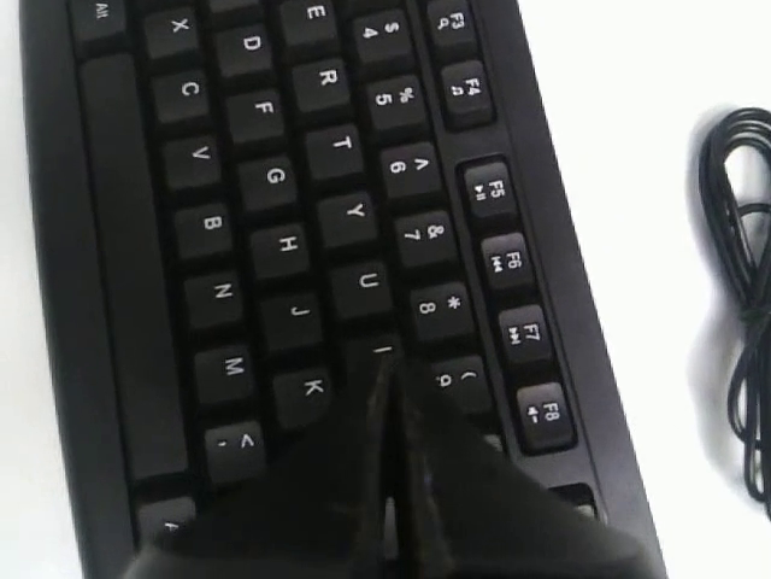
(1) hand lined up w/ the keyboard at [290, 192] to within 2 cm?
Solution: No
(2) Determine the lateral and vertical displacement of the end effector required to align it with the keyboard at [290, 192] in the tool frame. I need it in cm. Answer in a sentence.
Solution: It's 2.6 cm left and 3.7 cm up.
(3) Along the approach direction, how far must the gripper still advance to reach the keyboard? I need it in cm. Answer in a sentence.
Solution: I'd say 5.4 cm.
